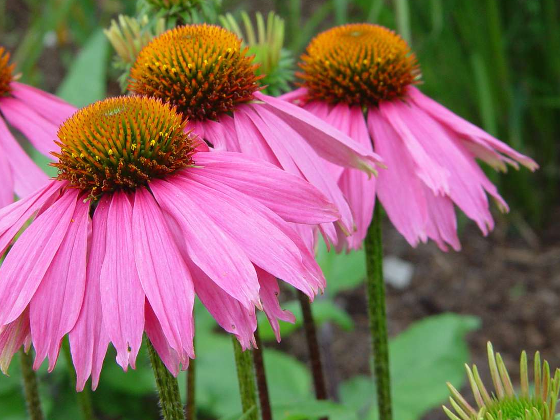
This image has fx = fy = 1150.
<question>how far away is the pink coneflower at <141, 241> from the camera in this shot
A. 0.257 meters
B. 0.178 meters</question>
<answer>A.</answer>
<question>What is the depth value of the hairy flower stem at <314, 358>?
A. 0.208 meters
B. 0.366 meters</question>
<answer>B.</answer>
<question>Does the gap between the lens and the drooping pink petal at <91, 308> exceed 0.14 meters?
A. No
B. Yes</question>
<answer>B.</answer>
<question>Roughly how far is the hairy flower stem at <314, 358> from the pink coneflower at <141, 241> in the actual scene?
A. 0.071 meters
B. 0.129 meters</question>
<answer>B.</answer>
<question>Report the depth value at the orange and green disc florets at <122, 145>.
A. 0.191 meters
B. 0.136 meters
C. 0.269 meters</question>
<answer>C.</answer>
